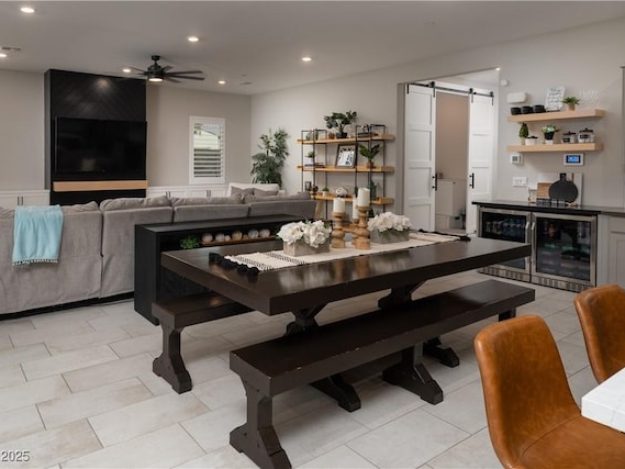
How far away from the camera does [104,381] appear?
3.08 meters

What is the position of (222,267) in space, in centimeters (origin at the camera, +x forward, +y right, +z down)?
(271, -48, 18)

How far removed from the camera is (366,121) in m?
8.14

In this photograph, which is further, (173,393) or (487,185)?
(487,185)

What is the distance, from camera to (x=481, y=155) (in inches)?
350

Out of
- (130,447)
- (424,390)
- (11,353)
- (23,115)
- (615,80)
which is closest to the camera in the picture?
(130,447)

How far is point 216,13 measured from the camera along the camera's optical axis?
5176 millimetres

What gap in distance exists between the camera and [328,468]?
2218mm

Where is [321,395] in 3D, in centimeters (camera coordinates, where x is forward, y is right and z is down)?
(293, 5, 94)

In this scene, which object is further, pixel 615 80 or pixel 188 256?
pixel 615 80

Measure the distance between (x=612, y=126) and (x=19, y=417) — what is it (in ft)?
18.9

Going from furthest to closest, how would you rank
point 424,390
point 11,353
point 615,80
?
point 615,80
point 11,353
point 424,390

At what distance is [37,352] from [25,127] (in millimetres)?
6311

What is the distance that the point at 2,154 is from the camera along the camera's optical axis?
8.34 meters

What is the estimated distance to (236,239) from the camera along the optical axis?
4.83m

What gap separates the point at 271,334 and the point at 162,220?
1.60 metres

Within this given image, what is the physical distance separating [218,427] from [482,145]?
7.69m

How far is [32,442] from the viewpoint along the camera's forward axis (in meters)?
2.41

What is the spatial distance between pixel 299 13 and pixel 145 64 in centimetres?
360

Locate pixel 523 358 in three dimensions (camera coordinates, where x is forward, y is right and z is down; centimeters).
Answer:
(152, 64, 38)

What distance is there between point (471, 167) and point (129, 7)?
6039mm

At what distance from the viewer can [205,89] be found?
32.9 feet

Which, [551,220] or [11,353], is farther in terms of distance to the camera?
[551,220]
